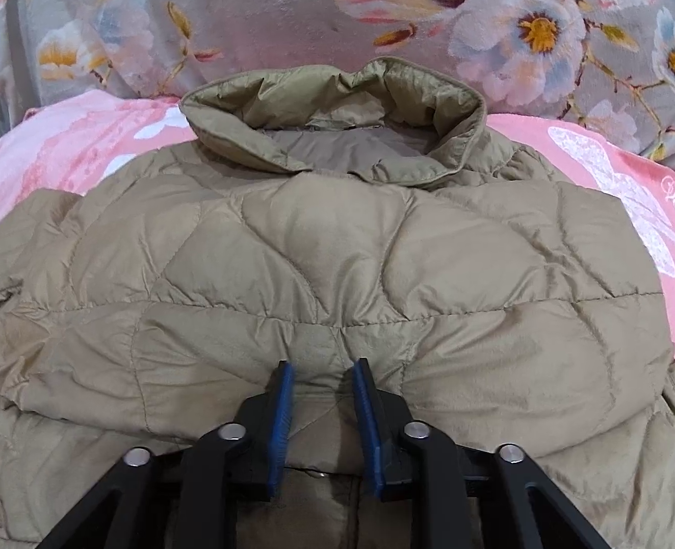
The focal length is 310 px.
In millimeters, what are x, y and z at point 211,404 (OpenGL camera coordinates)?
(-41, -42, -90)

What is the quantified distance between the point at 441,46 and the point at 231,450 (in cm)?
42.3

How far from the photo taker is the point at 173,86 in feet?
1.297

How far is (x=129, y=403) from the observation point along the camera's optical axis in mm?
84

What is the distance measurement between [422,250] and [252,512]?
122 millimetres

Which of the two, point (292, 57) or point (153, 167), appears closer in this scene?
point (153, 167)

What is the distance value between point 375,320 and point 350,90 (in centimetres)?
22.5

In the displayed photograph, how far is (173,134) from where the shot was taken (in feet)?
1.067

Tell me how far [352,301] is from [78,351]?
122 mm

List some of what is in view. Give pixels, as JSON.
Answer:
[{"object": "floral cover", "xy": [267, 17]}]

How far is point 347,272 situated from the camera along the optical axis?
0.130 m

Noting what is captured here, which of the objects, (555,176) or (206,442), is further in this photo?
(555,176)

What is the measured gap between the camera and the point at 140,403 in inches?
3.36

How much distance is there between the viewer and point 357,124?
0.266 meters

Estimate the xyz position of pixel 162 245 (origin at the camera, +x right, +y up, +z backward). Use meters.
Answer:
(-0.096, 0.017, -0.154)

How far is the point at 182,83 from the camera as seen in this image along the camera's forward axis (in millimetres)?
391

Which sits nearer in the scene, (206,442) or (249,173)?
(206,442)

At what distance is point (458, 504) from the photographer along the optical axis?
0.048 metres
